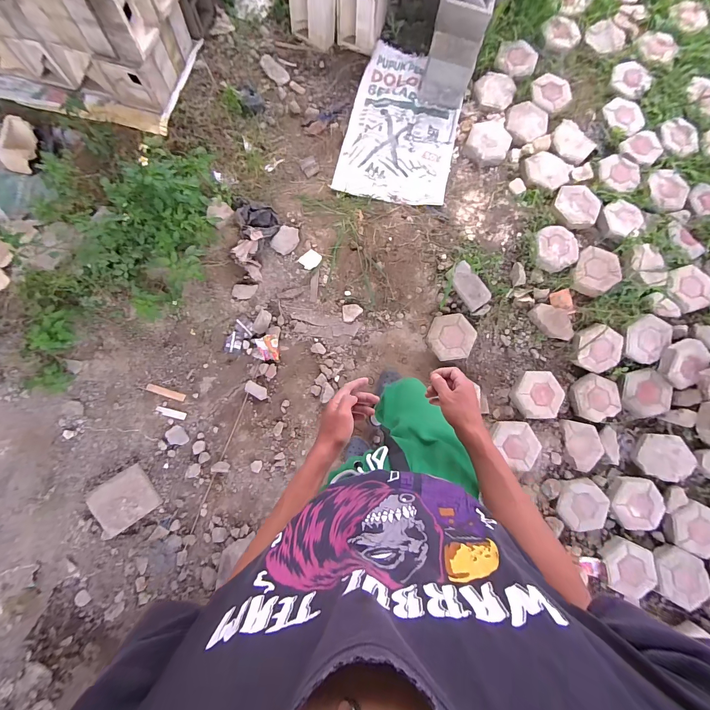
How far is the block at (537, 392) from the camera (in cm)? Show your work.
Edge pixels: (510, 395), (565, 395)
Real span: about 23.8 cm
Apparent span = 565 - 510 = 55 px
Focal length: about 330 px
Depth = focal length * real span / apparent span = 330 * 23.8 / 55 = 142.8 cm
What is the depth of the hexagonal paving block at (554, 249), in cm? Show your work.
Edge pixels: (556, 225), (556, 273)
Real span: about 21.1 cm
Apparent span = 273 - 225 = 48 px
Depth = focal length * real span / apparent span = 330 * 21.1 / 48 = 145.1 cm
